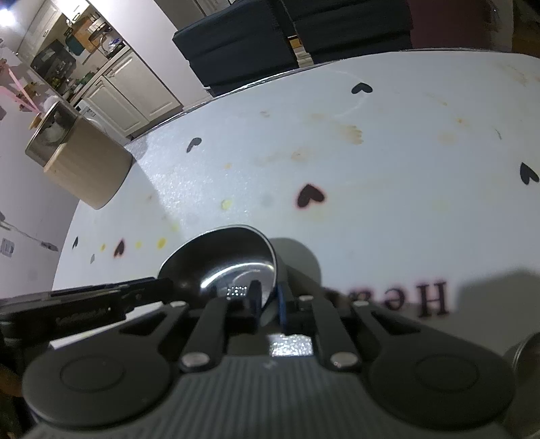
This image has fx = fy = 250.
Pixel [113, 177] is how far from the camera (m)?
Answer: 0.388
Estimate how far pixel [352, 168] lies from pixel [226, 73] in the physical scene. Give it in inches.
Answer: 28.2
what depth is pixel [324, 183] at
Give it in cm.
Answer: 22.7
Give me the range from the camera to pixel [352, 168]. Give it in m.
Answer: 0.222
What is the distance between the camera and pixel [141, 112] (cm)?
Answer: 210.4
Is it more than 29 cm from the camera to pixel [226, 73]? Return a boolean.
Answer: True
